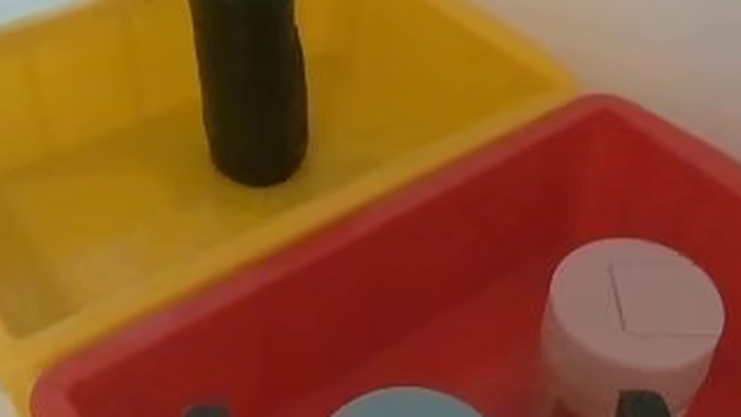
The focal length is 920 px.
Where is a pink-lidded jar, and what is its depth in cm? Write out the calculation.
Pixel: (637, 317)
Endpoints: (541, 356), (696, 392)
Span in the image = √((696 - 541)² + (392 - 356)²) = 159 px
True span ≈ 4.4 cm
Depth = focal length · true span / span in the image = 920 · 4.4 / 159 = 25.5 cm
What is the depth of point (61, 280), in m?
0.370
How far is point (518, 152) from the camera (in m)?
0.334
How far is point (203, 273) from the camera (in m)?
0.285
